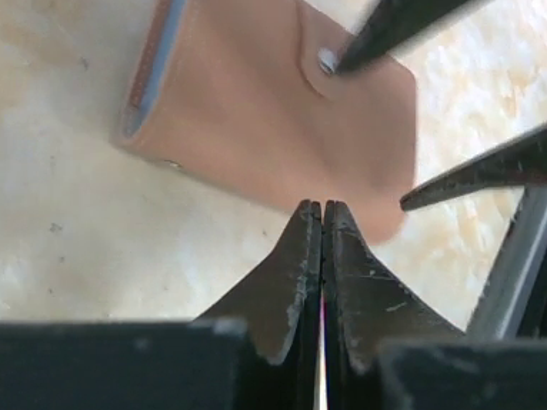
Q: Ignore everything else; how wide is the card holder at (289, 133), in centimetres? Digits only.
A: 7.0
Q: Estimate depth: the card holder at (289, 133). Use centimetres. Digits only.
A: 19.8
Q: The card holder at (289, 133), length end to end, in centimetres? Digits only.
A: 10.6
